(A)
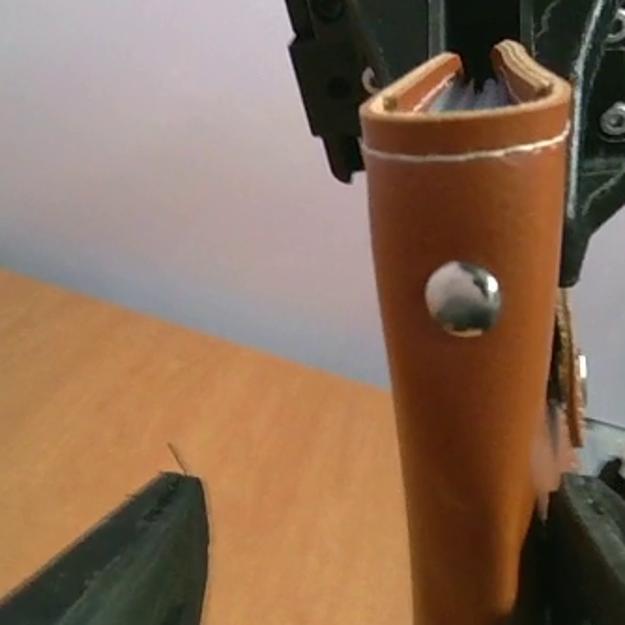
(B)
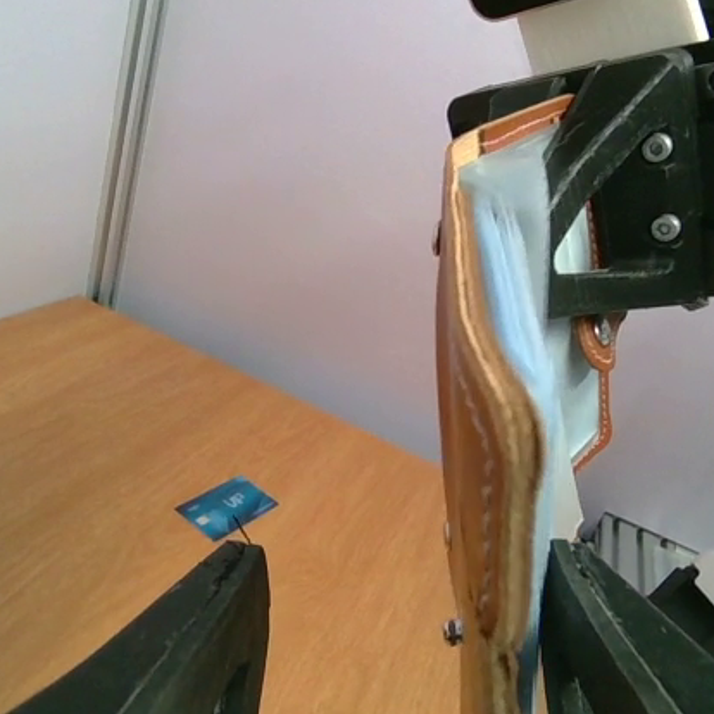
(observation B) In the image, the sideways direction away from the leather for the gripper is left.
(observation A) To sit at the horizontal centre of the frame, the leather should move left.
